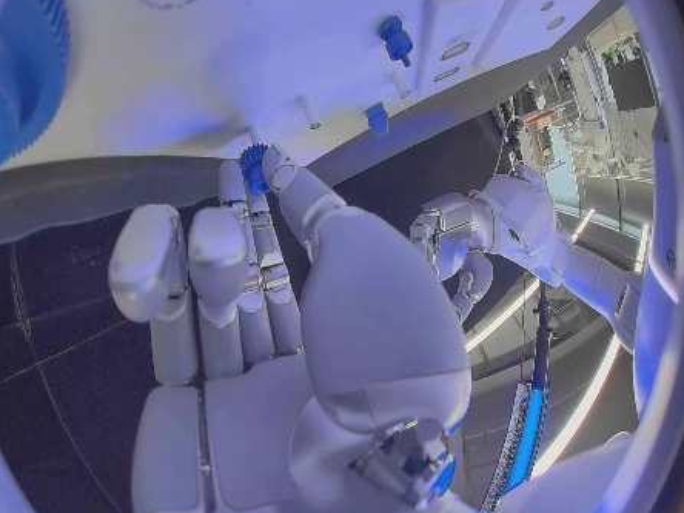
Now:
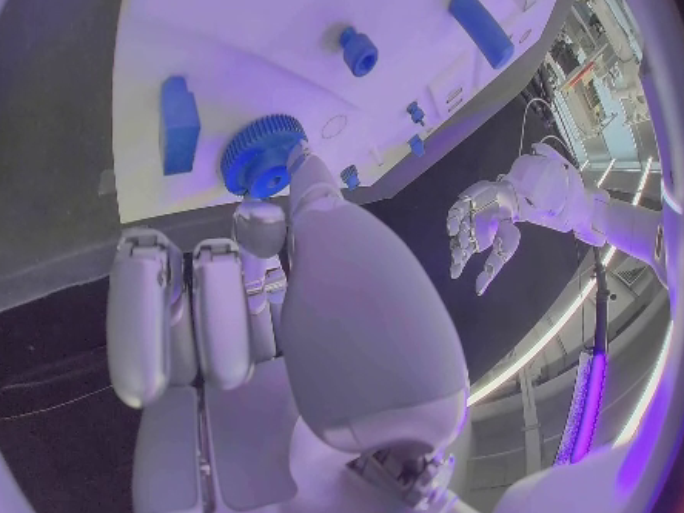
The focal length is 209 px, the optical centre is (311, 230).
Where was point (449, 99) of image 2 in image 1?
[447, 53]
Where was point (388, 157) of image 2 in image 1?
[332, 127]
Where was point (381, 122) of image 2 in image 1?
[326, 30]
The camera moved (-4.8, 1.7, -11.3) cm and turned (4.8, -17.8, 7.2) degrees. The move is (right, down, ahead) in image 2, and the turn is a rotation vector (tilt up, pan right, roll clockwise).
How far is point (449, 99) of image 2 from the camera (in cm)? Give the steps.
In image 1: (447, 53)
Lens distortion: too large to triangulate
Depth ≈ 20.1 cm
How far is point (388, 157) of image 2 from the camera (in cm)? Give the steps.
In image 1: (332, 127)
Lens distortion: too large to triangulate
Depth ≈ 31.3 cm
